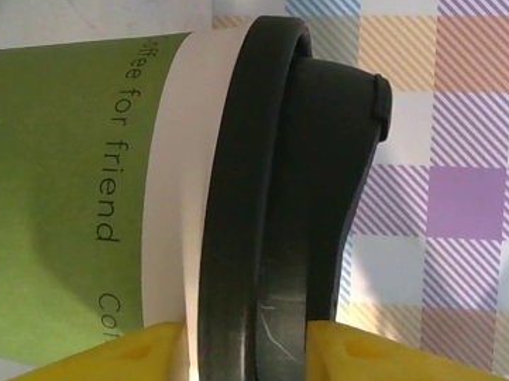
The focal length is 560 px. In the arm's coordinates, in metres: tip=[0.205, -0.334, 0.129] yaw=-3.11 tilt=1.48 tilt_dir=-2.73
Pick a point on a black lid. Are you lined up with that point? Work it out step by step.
Black lid: at (303, 119)
Where the gripper would land, going straight down: (246, 351)
Offset right in the picture ≈ 0.009 m
Offset up in the picture ≈ 0.039 m
Picture right, in the arm's axes = (cos(yaw), sin(yaw)) = (cos(-3.11), sin(-3.11)) = (-1.000, -0.032)
Picture up, in the arm's axes = (-sin(yaw), cos(yaw)) = (0.032, -1.000)
Move = offset right · picture right + offset up · picture up = 0.009 · (-1.000, -0.032) + 0.039 · (0.032, -1.000) = (-0.008, -0.039) m
Goal = tip + move = (0.205, -0.334) + (-0.008, -0.039) = (0.197, -0.373) m
Length of the move = √((-0.008)² + (-0.039)²) = 0.040 m
Lined up (within 0.02 m)? 0.040 ≥ 0.02, so no
